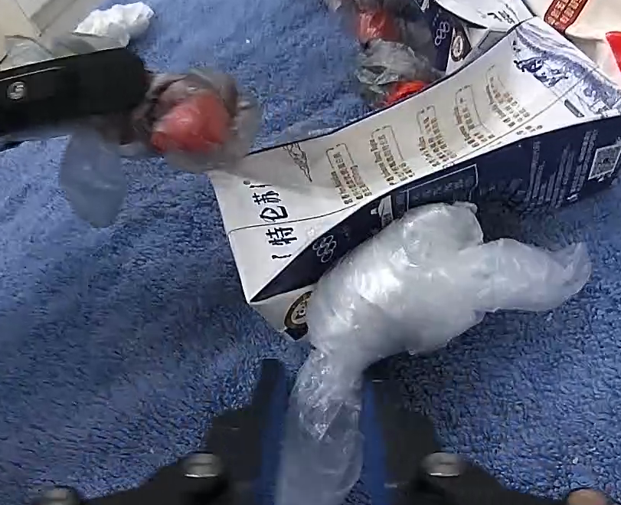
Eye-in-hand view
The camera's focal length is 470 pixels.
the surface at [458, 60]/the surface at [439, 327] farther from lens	The surface at [458, 60]
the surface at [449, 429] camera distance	117 mm
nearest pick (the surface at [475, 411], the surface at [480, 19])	The surface at [475, 411]
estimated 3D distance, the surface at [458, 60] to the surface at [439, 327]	103 mm
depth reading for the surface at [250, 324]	148 mm
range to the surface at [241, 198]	132 mm
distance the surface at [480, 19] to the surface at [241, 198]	107 mm
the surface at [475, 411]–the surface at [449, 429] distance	9 mm
